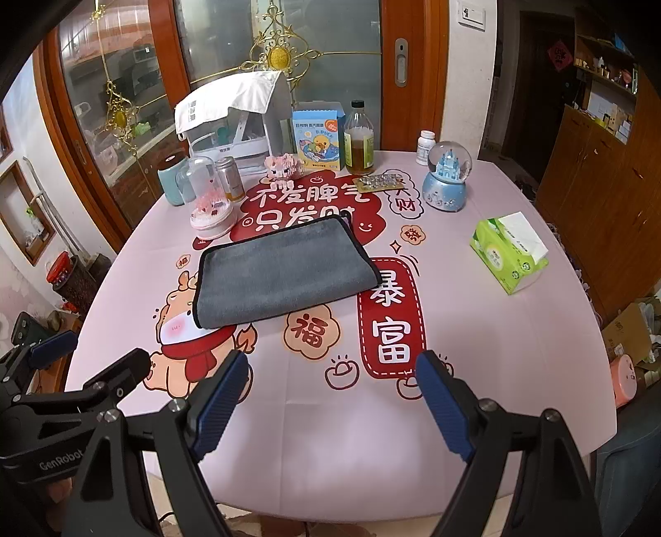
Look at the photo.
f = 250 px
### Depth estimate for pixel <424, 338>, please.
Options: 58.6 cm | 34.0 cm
34.0 cm

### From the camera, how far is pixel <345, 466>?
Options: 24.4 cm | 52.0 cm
24.4 cm

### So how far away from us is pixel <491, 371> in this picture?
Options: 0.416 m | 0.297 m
0.297 m

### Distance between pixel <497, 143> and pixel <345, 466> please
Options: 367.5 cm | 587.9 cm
367.5 cm

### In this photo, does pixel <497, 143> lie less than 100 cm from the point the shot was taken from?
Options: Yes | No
No

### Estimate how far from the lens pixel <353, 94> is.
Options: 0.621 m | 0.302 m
0.621 m

